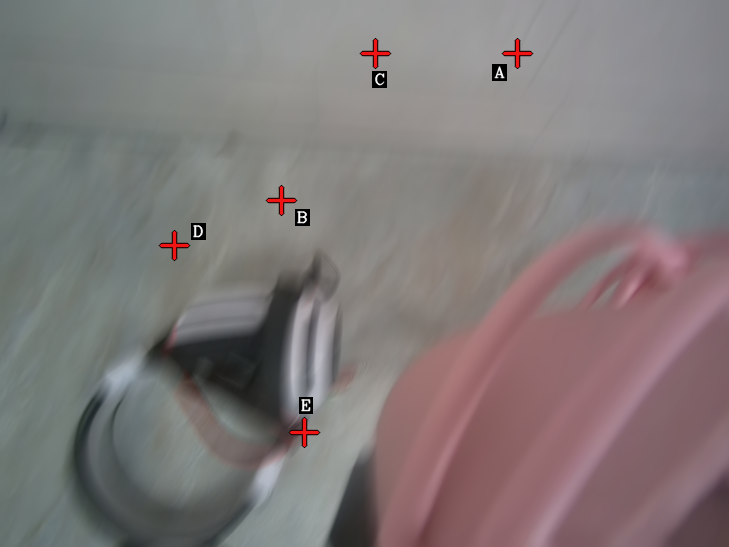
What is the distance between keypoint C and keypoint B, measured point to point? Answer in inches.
7.4 inches
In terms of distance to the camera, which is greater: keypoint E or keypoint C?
keypoint C
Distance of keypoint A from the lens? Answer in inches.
14.6 inches
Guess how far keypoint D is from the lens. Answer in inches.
14.1 inches
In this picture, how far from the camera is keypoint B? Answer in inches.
15.4 inches
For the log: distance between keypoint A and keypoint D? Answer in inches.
17.3 inches
